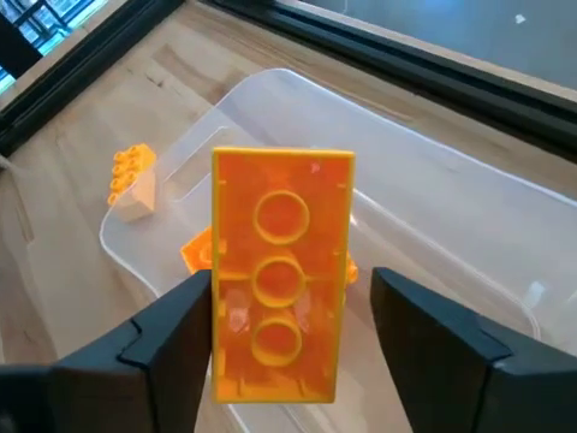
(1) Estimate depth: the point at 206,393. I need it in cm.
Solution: 22.3 cm
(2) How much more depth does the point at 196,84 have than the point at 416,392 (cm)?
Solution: 30.5 cm
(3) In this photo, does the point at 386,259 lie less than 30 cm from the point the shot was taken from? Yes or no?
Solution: yes
